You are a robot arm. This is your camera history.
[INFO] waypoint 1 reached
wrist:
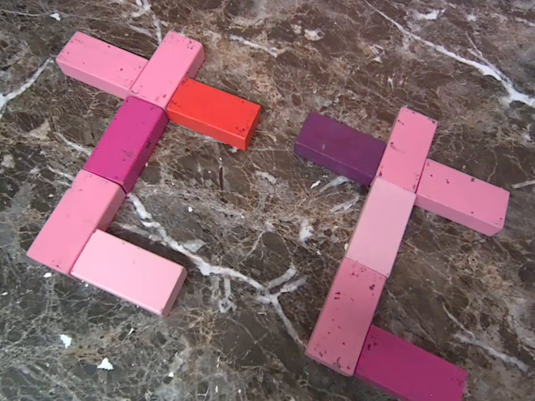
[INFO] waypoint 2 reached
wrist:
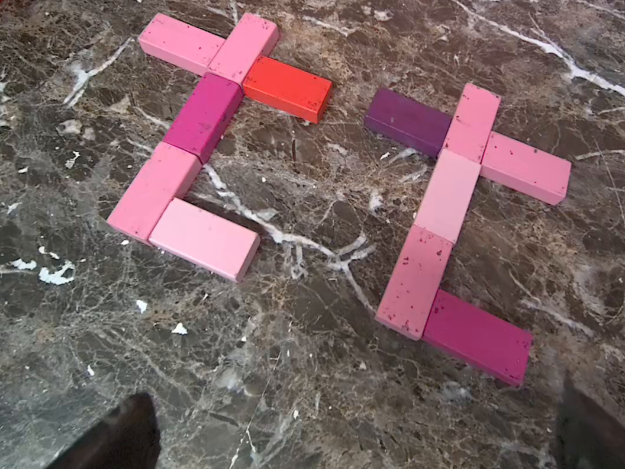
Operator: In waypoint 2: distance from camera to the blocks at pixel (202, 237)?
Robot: Approximately 25 cm.
